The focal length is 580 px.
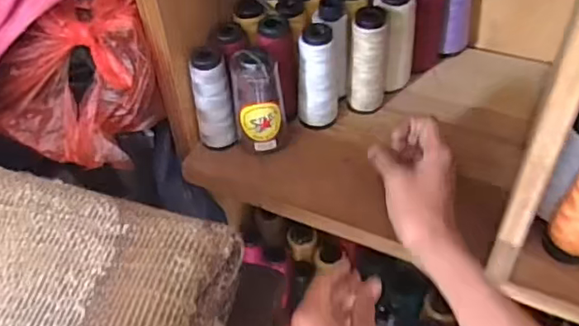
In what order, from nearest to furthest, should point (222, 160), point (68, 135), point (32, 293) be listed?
point (32, 293) → point (68, 135) → point (222, 160)

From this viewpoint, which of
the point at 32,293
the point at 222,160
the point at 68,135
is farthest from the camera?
the point at 222,160

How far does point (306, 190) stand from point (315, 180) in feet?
0.057

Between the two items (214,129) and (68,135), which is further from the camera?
(214,129)

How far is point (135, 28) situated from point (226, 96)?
0.112 metres

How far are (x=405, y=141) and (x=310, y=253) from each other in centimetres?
31.6

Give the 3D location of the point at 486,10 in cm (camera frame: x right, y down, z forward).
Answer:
(22.4, -17.5, 70.1)

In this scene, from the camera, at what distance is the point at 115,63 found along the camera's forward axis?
1.709 ft

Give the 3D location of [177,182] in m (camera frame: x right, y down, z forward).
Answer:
(-0.127, 0.023, 0.639)

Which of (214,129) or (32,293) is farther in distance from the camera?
(214,129)

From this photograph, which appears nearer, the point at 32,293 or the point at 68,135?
the point at 32,293

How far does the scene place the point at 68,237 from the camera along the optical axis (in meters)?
0.391

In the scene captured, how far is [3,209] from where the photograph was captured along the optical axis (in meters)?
0.409

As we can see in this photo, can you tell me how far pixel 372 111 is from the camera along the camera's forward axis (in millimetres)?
658

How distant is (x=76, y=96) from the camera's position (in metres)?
0.512

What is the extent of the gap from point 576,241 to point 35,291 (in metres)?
0.422

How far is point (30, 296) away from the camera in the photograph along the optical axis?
366mm

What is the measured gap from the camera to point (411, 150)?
547 millimetres

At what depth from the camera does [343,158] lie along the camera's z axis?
608 mm

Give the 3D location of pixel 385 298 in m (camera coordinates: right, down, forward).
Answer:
(0.116, 0.170, 0.724)

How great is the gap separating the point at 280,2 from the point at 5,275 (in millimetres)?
393

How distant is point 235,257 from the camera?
413mm

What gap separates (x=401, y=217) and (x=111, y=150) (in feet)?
0.831
